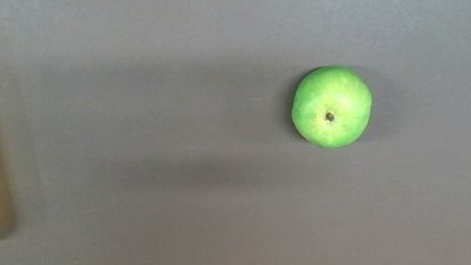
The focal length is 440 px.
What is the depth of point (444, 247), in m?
0.520
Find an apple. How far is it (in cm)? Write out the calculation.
Pixel: (334, 100)
Opposite edges: (332, 66), (332, 147)
Size in pixels = 147 - 66 = 81 px
Real size ≈ 7.7 cm
Distance = focal length · real size / size in pixels = 440 · 7.7 / 81 = 41.8 cm
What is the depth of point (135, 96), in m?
0.471
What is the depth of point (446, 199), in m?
0.497
